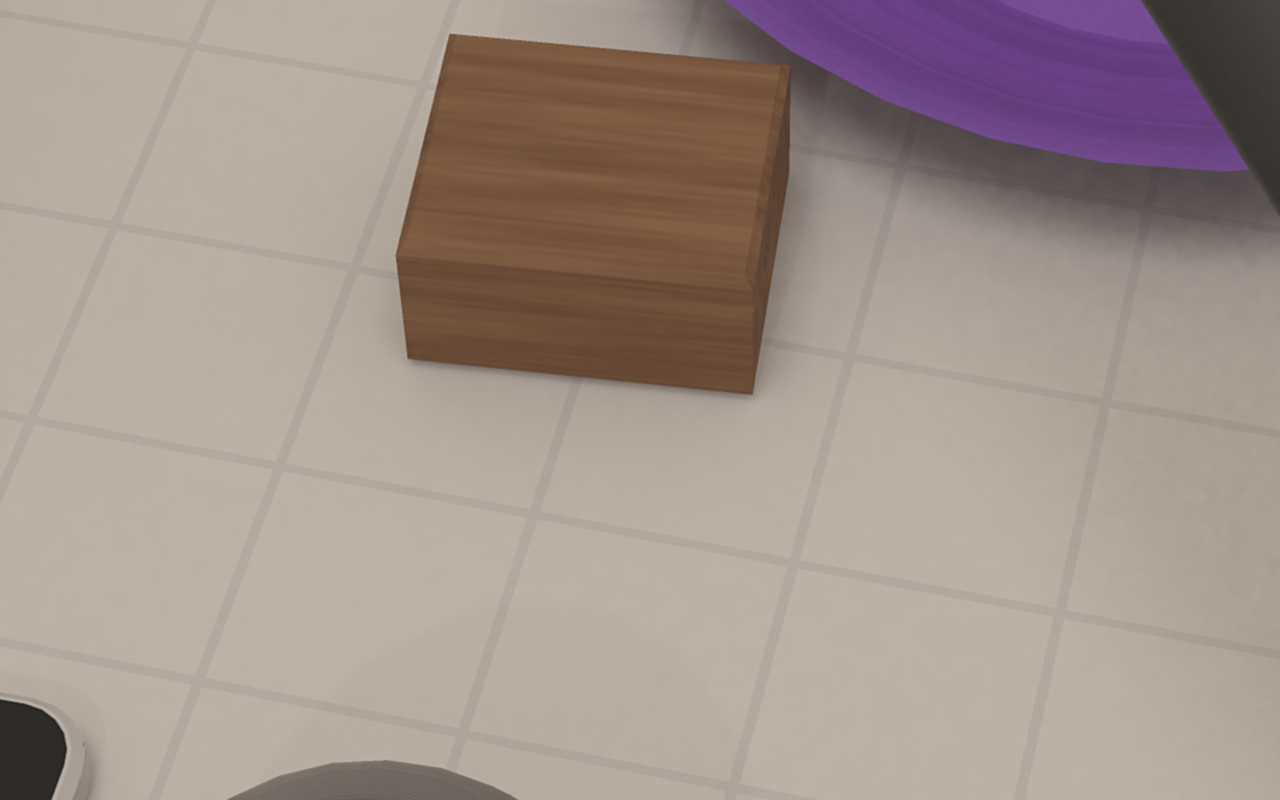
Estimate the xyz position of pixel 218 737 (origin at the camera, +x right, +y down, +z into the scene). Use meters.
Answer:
(-0.055, 0.044, 0.497)

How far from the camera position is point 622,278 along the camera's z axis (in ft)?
1.677

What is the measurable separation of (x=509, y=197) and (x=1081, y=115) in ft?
0.270

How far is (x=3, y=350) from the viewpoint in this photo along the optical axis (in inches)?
21.13

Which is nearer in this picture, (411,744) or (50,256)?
(411,744)

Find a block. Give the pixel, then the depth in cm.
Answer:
(596,213), 51.6 cm

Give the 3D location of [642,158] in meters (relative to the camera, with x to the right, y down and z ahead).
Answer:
(0.000, -0.033, 0.522)

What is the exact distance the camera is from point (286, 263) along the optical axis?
0.545 m

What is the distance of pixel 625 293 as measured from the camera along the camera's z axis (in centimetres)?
51.4

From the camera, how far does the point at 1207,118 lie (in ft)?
1.763

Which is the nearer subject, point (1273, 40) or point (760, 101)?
point (1273, 40)

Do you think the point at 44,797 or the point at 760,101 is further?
the point at 760,101

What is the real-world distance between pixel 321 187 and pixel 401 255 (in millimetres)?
43

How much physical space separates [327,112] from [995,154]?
98mm

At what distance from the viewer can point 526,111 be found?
1.732 ft

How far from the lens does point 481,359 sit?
530 mm

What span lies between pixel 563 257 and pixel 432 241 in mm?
18

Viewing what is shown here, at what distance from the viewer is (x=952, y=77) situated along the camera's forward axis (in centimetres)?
54.1
